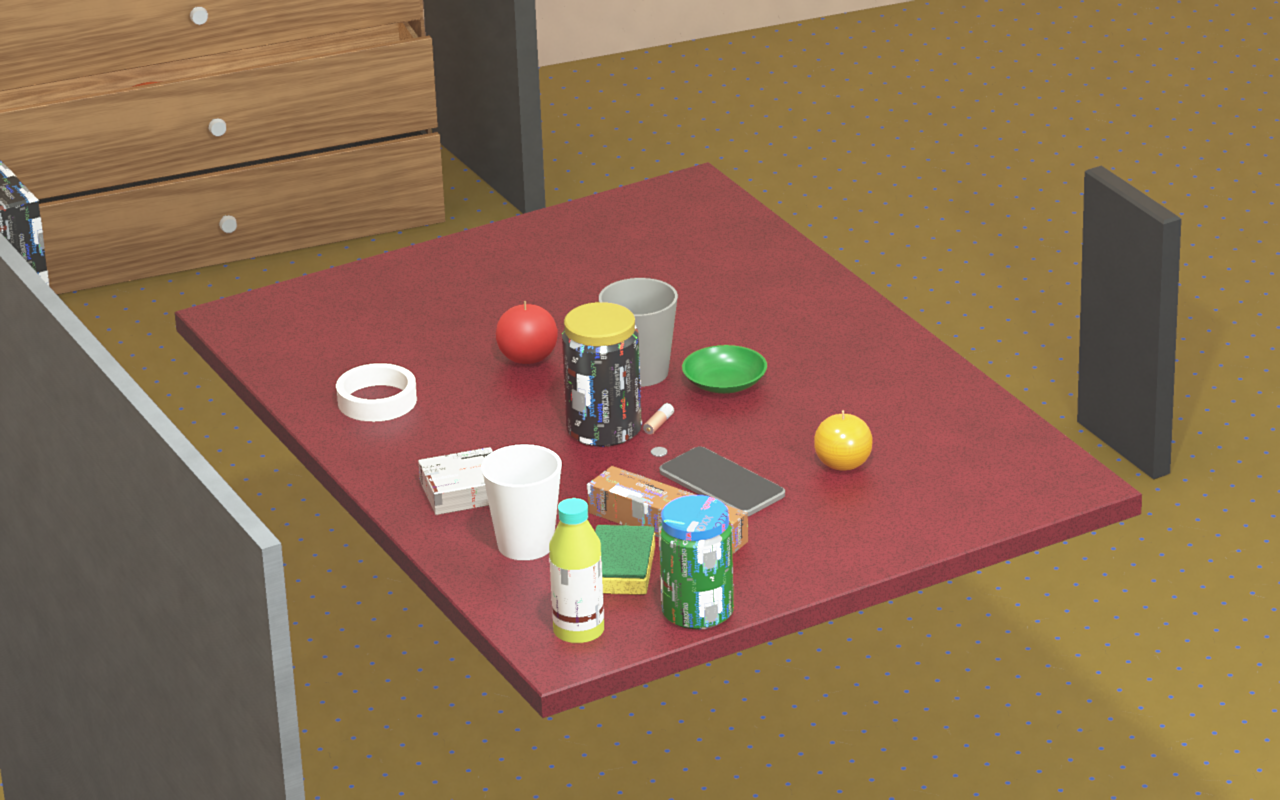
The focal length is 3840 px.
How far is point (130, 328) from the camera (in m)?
6.032
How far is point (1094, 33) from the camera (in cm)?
685.8
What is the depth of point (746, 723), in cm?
505.1
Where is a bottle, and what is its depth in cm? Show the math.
Position in the image: (576, 575)
Edges: (550, 572), (601, 569)
Apparent span = √((601 - 550)² + (572 - 569)²) = 51 px
Physical span ≈ 5.3 cm
Depth = focal length × physical span / apparent span = 3840 × 5.3 / 51 = 399.1 cm
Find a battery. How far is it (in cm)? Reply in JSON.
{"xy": [658, 418], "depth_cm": 440.1}
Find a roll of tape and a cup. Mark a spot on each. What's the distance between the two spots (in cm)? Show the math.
Roll of tape: at (381, 405), depth ≈ 443.2 cm
Cup: at (522, 498), depth ≈ 412.2 cm
Offset across the image ≈ 19.9 cm
Depth offset = 443.2 - 412.2 = 31.0 cm
Straight-line distance = √(offset across the image² + depth offset²) = √(19.9² + 31.0²) = 36.8 cm
